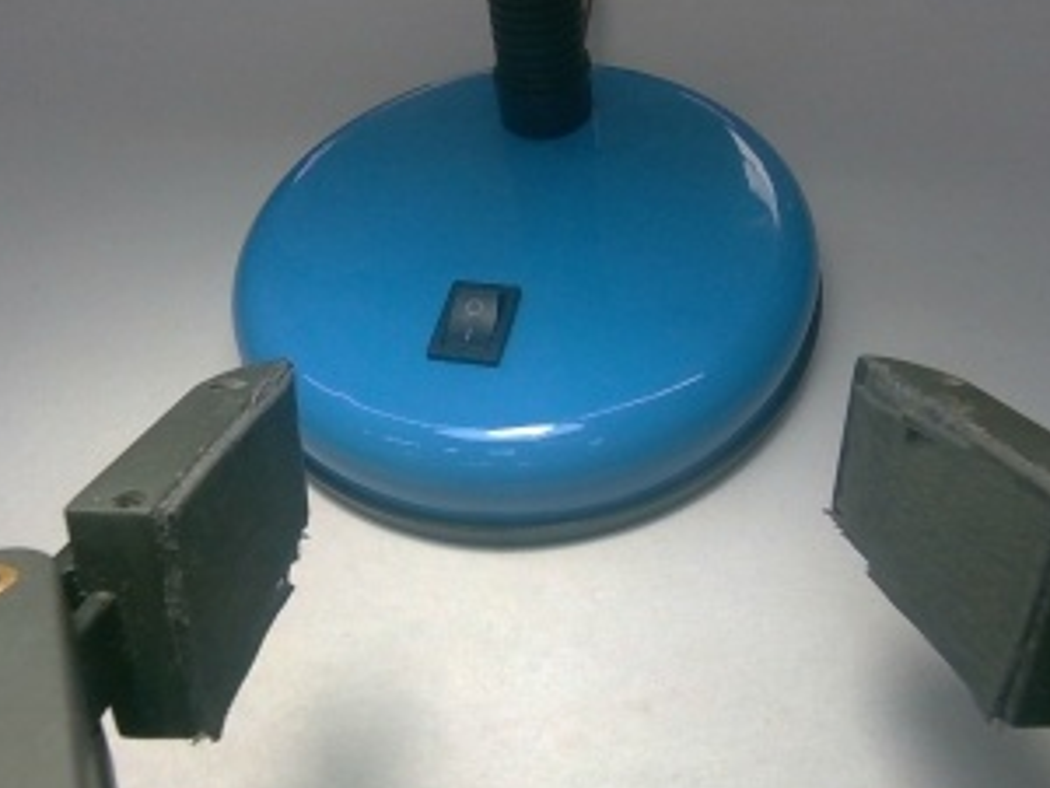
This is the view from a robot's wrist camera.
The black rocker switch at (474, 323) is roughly 0.014 m across.
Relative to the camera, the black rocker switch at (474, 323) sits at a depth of 0.158 m.
